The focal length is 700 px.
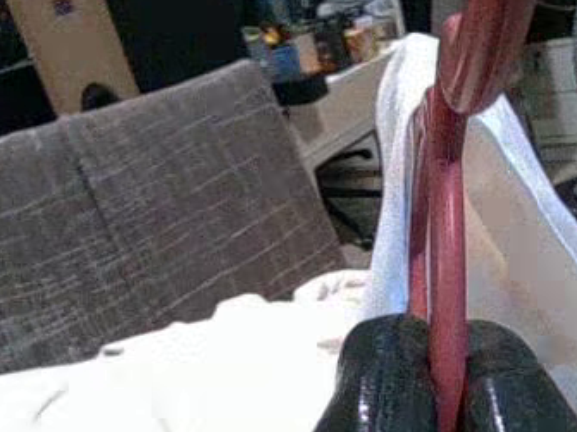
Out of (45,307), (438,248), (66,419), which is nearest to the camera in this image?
(438,248)

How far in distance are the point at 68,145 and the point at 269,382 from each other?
362 millimetres

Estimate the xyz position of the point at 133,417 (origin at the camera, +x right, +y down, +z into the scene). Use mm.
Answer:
(-73, 96, 334)

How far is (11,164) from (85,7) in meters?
0.55

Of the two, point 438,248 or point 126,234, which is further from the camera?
point 126,234

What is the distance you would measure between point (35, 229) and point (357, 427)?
1.916ft

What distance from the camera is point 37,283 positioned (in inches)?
23.78

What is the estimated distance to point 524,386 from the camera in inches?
2.79

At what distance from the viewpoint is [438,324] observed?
0.08m

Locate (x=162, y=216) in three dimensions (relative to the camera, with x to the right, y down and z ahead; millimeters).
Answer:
(-108, 1, 627)

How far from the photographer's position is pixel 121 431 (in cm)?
32.6

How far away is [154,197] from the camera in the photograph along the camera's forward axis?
0.63 meters

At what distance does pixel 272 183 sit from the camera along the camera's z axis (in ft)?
2.10

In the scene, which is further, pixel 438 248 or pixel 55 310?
pixel 55 310

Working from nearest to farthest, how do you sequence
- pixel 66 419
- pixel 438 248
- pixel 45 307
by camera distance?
pixel 438 248
pixel 66 419
pixel 45 307

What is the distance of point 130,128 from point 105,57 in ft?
1.74

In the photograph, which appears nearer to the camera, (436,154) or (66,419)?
(436,154)

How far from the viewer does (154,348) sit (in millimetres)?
360

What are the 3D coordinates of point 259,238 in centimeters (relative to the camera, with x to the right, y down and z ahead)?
(-2.6, 2.1, 63.7)

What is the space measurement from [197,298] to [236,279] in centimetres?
3.8

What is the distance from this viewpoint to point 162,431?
326 millimetres

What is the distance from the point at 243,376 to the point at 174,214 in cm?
30.4

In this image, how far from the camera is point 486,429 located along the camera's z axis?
0.07 meters
